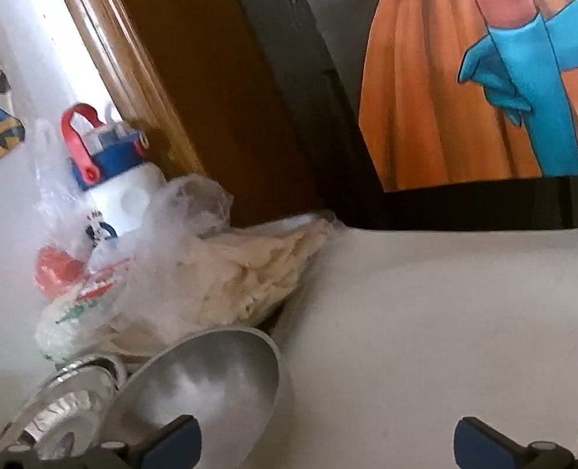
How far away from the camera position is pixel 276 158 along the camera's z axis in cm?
62.5

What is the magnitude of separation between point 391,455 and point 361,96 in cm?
52.0

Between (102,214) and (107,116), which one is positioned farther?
(107,116)

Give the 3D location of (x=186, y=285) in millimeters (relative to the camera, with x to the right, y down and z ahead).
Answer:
(-79, 38, 325)

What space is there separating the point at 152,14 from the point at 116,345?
0.375 metres

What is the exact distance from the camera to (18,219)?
0.437m

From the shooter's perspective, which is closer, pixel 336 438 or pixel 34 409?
pixel 336 438

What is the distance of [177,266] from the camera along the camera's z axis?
339 millimetres

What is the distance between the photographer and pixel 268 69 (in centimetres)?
63.2

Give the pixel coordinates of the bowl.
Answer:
[205, 402]

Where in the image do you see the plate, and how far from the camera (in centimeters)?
(59, 413), 32.9 centimeters

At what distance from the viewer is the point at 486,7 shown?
1.492 feet

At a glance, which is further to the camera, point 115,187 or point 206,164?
point 206,164

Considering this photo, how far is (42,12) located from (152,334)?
18.13 inches

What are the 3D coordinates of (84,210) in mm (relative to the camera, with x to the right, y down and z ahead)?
(-215, -33, 422)

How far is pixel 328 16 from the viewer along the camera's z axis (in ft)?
1.811

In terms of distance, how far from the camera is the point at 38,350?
43.0 cm

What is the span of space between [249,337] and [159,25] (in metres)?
0.411

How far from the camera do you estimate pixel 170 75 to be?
47.0 cm
